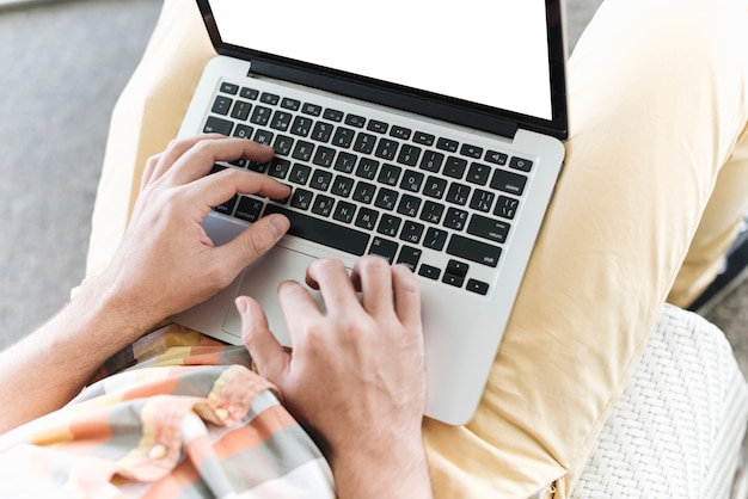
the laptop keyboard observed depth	34 in
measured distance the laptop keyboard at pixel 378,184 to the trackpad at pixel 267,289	5 in
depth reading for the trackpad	34 in
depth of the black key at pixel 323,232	34 in
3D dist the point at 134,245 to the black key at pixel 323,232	6 in
